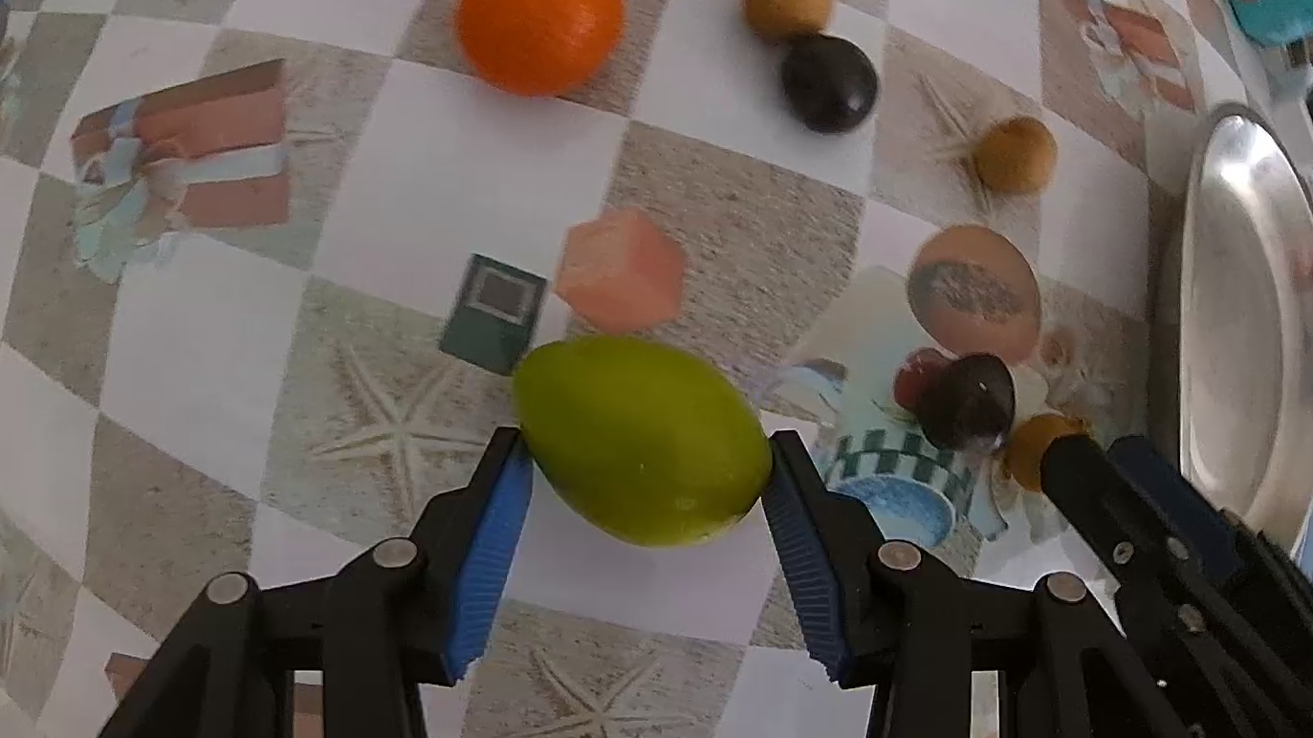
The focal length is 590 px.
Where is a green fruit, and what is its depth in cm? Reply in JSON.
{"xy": [637, 431], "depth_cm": 10.3}
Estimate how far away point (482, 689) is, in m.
0.122
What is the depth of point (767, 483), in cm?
11.4
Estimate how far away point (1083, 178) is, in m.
0.163
